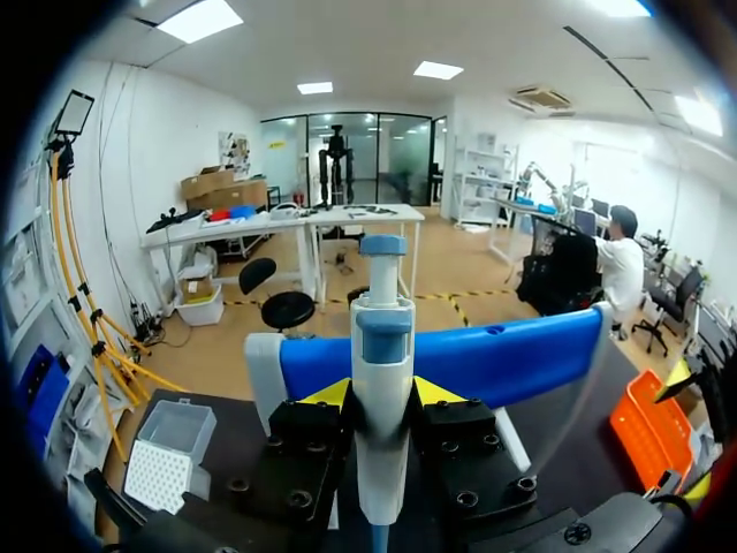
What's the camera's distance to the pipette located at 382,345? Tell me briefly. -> Roughly 0.1 m from the viewpoint.
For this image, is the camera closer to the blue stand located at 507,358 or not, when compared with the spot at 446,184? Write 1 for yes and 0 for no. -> 1
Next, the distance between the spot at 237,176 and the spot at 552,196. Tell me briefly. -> The distance is about 4.7 m.
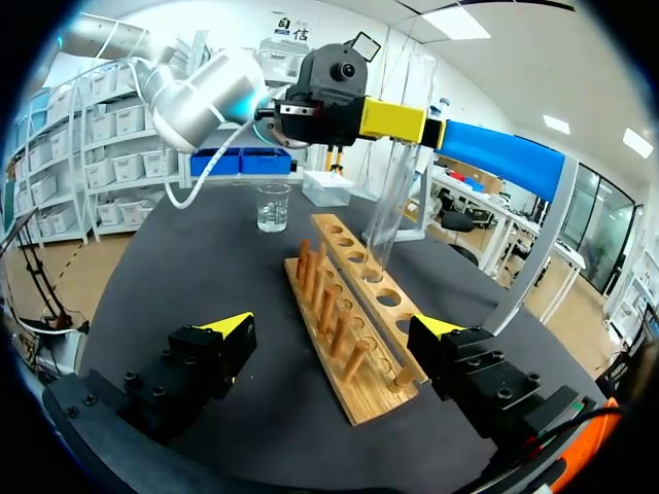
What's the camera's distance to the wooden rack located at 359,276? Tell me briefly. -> Roughly 0.2 m from the viewpoint.
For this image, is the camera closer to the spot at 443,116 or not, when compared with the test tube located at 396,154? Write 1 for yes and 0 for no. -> 0
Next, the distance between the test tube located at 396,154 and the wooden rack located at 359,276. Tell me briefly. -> The distance is about 0.1 m.
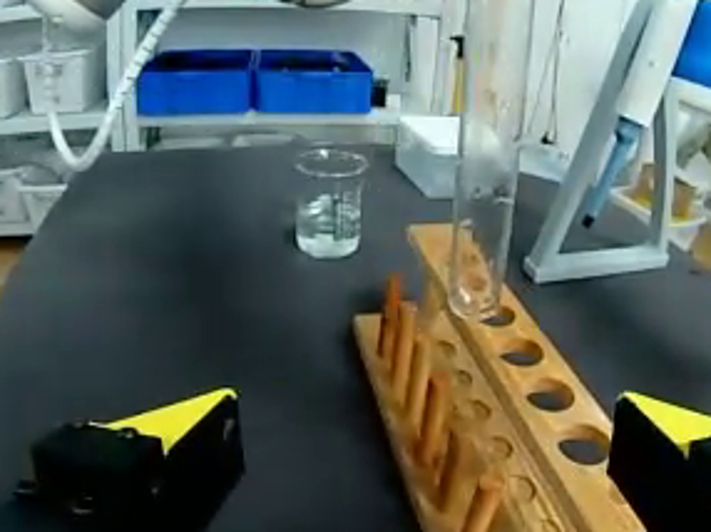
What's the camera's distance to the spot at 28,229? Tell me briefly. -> Roughly 1.8 m from the viewpoint.
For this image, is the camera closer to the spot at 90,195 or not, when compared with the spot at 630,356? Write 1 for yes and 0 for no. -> 0
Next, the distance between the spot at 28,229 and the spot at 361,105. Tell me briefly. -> The distance is about 1.4 m.
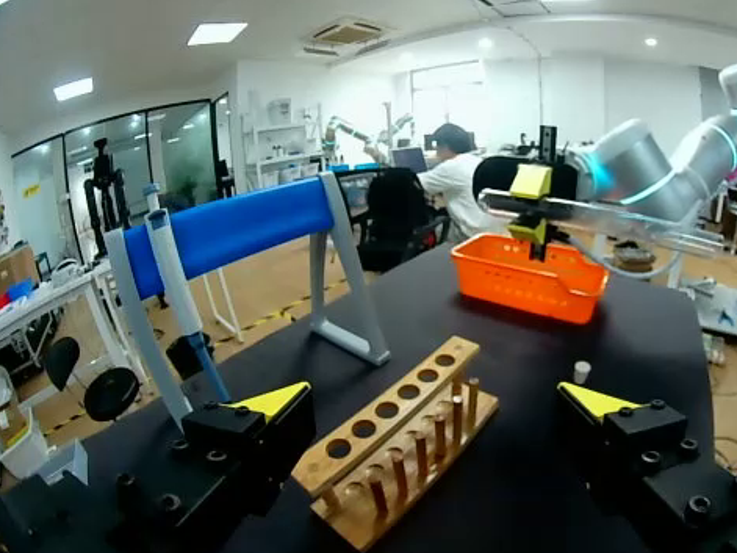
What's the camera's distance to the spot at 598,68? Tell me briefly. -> Roughly 3.3 m from the viewpoint.
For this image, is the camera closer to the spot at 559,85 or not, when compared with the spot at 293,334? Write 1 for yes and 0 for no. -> 0
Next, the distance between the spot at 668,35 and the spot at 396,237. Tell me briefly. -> The distance is about 4.0 m.
